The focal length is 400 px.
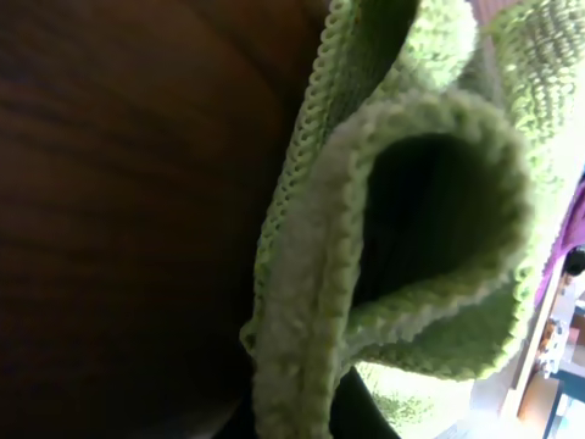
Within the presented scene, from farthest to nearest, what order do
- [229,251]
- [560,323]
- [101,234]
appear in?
1. [560,323]
2. [229,251]
3. [101,234]

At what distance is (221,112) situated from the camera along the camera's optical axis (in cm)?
6.6

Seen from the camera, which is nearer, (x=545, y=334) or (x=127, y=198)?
(x=127, y=198)

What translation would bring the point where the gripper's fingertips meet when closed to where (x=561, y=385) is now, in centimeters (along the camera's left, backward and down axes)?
(-74.7, -97.3, 43.0)

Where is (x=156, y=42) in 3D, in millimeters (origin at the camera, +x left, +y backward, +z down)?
(19, -55, -24)

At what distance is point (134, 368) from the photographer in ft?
0.217

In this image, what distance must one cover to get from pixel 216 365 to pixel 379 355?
0.110 ft

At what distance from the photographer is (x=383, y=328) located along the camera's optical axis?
66 mm

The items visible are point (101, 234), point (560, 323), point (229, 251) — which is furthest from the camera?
point (560, 323)

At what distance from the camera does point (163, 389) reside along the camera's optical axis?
0.237 feet

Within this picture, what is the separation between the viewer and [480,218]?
0.215ft

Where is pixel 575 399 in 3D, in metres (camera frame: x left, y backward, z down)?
(-1.005, -1.358, 0.638)

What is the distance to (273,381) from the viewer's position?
62 millimetres

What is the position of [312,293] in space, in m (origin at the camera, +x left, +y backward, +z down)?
(-0.003, -0.060, 0.011)

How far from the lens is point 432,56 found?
7.2cm

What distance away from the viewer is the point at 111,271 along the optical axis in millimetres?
58

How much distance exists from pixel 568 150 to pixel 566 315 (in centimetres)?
130.5

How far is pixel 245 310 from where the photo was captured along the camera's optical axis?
0.084 metres

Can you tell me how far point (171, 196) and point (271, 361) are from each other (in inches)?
1.20

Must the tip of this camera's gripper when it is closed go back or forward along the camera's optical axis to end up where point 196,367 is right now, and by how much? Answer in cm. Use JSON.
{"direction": "back", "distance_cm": 1.8}

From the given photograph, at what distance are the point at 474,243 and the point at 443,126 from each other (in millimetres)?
22

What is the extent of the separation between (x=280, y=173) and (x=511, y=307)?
0.051 m

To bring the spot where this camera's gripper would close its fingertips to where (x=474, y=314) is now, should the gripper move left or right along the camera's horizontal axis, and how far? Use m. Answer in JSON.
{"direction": "right", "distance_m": 0.034}

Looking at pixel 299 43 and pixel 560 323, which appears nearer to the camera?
pixel 299 43

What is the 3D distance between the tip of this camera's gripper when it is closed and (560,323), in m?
1.225

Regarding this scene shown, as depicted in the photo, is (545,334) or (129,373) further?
(545,334)
